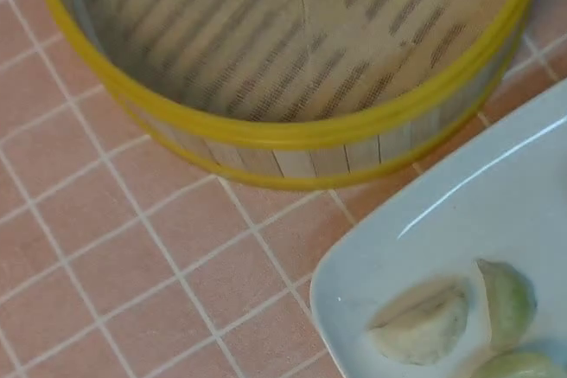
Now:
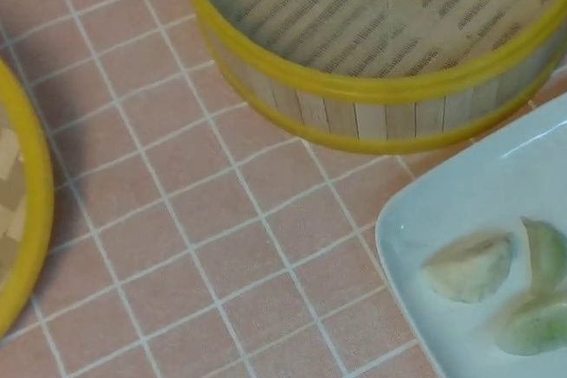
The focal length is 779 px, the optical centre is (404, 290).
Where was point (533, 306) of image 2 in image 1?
[494, 372]
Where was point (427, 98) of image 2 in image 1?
[357, 141]
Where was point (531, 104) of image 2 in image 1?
[482, 118]
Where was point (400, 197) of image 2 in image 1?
[336, 252]
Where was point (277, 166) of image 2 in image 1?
[192, 213]
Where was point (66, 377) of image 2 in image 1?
out of view
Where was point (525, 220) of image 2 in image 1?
[481, 263]
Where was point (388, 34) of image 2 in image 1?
[308, 46]
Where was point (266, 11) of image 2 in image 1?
[158, 25]
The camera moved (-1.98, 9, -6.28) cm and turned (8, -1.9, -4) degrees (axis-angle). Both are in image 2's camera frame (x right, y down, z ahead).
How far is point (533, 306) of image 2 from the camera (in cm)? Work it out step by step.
Same point in image 1: (494, 372)
Lens distortion: small
Without the rotation = (494, 372) rotated by (-8, 1.9, 4) degrees = (513, 492)
Shift in y = 492 − 306 = 186 px
Pixels from centre = 492 − 290 = 202 px
Depth = (focal length × move down − pixels from centre × move ahead) ÷ shift = (779 × 9 − 202 × (-6.28)) ÷ 186 = (7011 − (-1268.56)) ÷ 186 = 8279.56 ÷ 186 = 44.5 cm
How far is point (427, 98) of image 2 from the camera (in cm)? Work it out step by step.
Same point in image 1: (357, 141)
Lens distortion: small
Without the rotation = (357, 141) rotated by (-8, 1.9, 4) degrees = (390, 250)
Shift in y = 250 − 98 = 152 px
Pixels from centre = 250 − 290 = -40 px
Depth = (focal length × move down − pixels from centre × move ahead) ÷ shift = (779 × 9 − (-40) × (-6.28)) ÷ 152 = (7011 − 251.2) ÷ 152 = 6759.8 ÷ 152 = 44.5 cm
